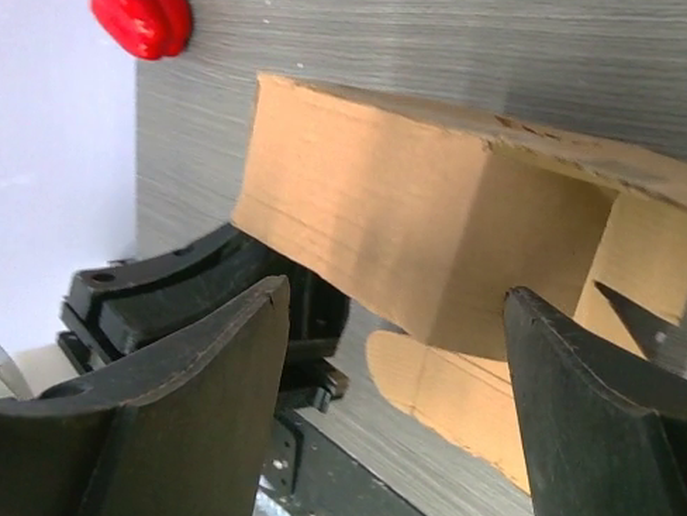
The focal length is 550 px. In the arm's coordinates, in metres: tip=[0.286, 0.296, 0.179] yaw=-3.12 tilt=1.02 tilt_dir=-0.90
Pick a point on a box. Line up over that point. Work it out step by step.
Box: at (425, 206)
Spot straight below the gripper: (417, 287)
Offset right in the image ≈ 0.000 m
Offset up in the image ≈ 0.023 m
Image right, in the arm's axes = (cos(yaw), sin(yaw)) = (cos(-3.12), sin(-3.12)) = (-1.000, -0.022)
Image up, in the arm's axes = (-sin(yaw), cos(yaw)) = (0.022, -1.000)
Move = offset right × image right + offset up × image up = 0.000 × (-1.000, -0.022) + 0.023 × (0.022, -1.000) = (0.001, -0.023) m
New position = tip + move = (0.286, 0.296) + (0.001, -0.023) = (0.287, 0.273) m
Length of the move = √(0.001² + (-0.023)²) = 0.023 m
Lined up before the move (within 0.02 m)? 0.023 ≥ 0.02, so no
